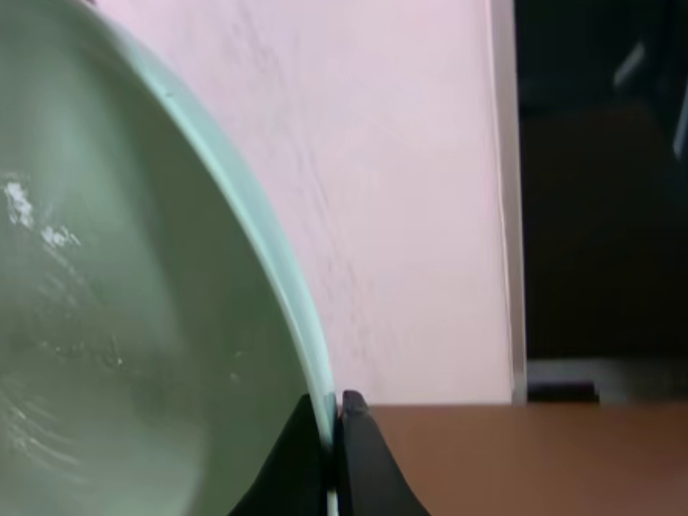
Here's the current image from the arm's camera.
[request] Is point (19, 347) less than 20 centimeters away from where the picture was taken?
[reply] Yes
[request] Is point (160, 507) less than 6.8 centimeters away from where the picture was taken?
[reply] No
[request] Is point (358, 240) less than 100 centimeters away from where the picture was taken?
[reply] Yes
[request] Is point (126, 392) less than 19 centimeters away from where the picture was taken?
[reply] Yes
